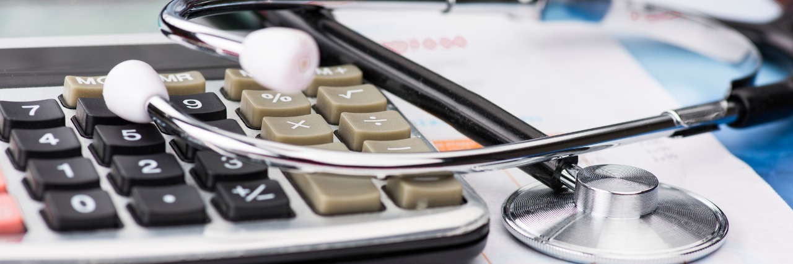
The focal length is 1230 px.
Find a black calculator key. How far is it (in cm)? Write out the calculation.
Pixel: (167, 205)
Opposite edges: (130, 204), (204, 209)
Size in the image = √((204 - 130)² + (209 - 204)²) = 74 px
True size ≈ 1.3 cm
Distance = focal length · true size / size in the image = 1230 · 1.3 / 74 = 21.6 cm
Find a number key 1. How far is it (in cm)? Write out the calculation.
Pixel: (60, 175)
Opposite edges: (25, 178), (98, 175)
Size in the image = √((98 - 25)² + (178 - 175)²) = 73 px
True size ≈ 1.4 cm
Distance = focal length · true size / size in the image = 1230 · 1.4 / 73 = 23.6 cm
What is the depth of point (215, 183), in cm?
23.2
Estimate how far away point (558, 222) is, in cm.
24.8
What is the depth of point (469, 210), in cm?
23.3
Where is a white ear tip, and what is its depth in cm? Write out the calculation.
Pixel: (280, 58)
Opposite edges: (242, 50), (318, 65)
Size in the image = √((318 - 242)² + (65 - 50)²) = 77 px
True size ≈ 1.4 cm
Distance = focal length · true size / size in the image = 1230 · 1.4 / 77 = 22.4 cm
